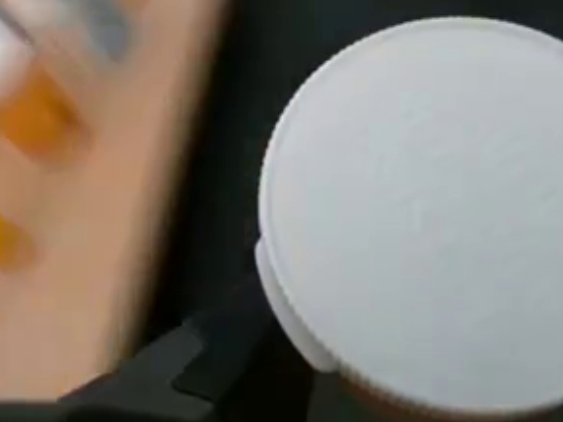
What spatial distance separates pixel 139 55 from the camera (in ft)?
1.32

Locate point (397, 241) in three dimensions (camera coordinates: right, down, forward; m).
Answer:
(0.012, 0.003, 0.062)

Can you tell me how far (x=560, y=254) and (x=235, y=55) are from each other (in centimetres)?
40.0

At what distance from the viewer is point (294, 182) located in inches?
2.60

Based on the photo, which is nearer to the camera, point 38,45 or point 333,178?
point 333,178

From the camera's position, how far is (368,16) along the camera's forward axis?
0.41 metres

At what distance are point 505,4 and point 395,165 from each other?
14.29 inches

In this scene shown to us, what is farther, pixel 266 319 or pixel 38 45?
pixel 38 45

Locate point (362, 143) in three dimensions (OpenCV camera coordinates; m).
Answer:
(0.009, -0.007, 0.066)

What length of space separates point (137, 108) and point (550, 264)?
34.3 centimetres

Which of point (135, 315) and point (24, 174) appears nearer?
point (135, 315)

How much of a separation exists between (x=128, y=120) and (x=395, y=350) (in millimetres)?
338

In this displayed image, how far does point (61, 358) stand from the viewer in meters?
0.31

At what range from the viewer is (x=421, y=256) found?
0.06 m

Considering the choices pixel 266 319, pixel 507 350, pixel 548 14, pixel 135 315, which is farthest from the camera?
pixel 548 14

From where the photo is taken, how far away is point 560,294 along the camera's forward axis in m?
0.06

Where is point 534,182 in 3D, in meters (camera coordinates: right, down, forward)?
(0.026, -0.003, 0.062)

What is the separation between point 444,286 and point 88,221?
1.011 ft

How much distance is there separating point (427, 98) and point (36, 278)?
30.7 centimetres

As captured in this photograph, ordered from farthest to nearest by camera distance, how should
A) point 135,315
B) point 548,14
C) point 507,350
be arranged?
point 548,14 → point 135,315 → point 507,350

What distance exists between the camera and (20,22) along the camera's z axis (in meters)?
0.36

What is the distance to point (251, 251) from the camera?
13.98 inches

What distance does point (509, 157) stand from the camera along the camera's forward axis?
0.06 metres
